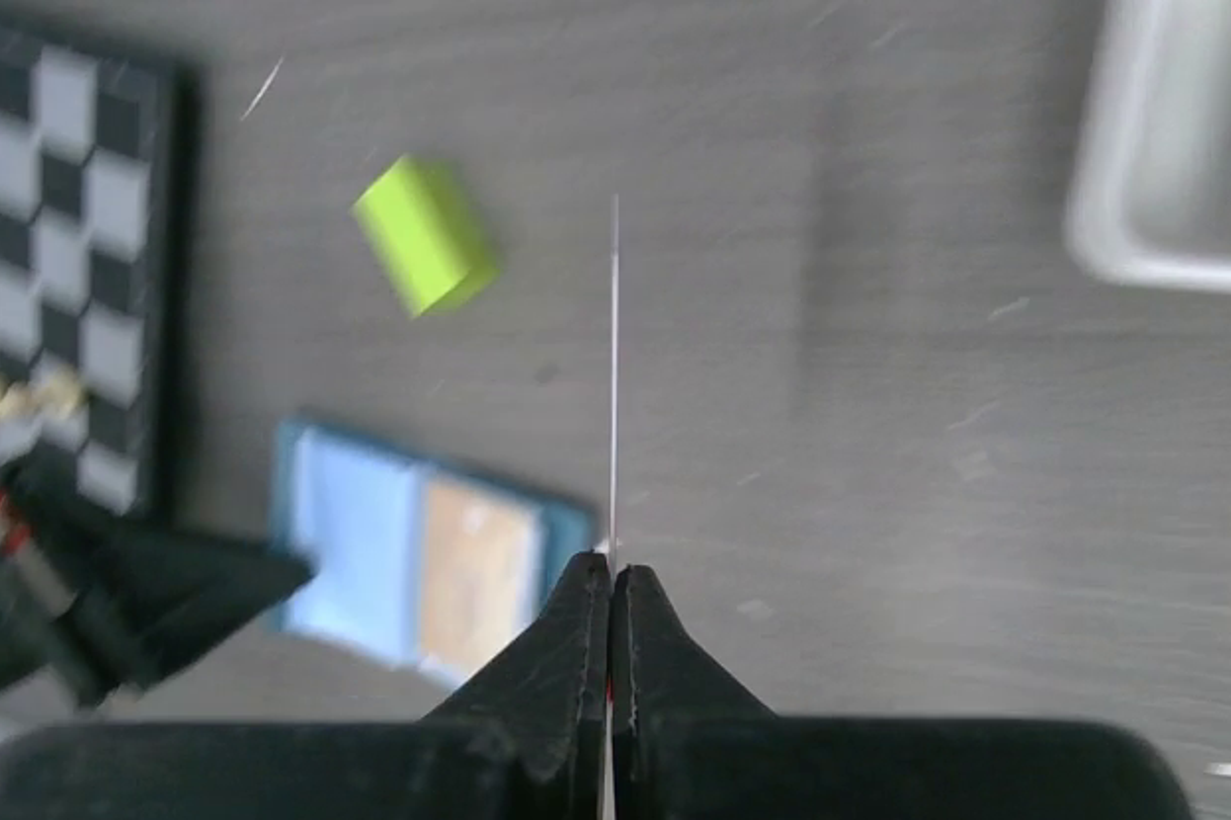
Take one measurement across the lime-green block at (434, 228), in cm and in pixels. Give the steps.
True span ≈ 3.9 cm
Opposite edges: (381, 258), (469, 209)
Span in pixels = √((469 − 381)² + (258 − 209)²) = 101 px
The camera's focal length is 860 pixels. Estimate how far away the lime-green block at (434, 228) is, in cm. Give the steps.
Distance from the camera = focal length × true span ÷ span in pixels = 860 × 3.9 ÷ 101 = 33.2 cm
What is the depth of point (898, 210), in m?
0.27
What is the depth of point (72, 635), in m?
0.33
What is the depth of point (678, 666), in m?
0.09
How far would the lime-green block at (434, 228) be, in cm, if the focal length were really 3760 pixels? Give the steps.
Distance from the camera = focal length × true span ÷ span in pixels = 3760 × 3.9 ÷ 101 = 145.2 cm
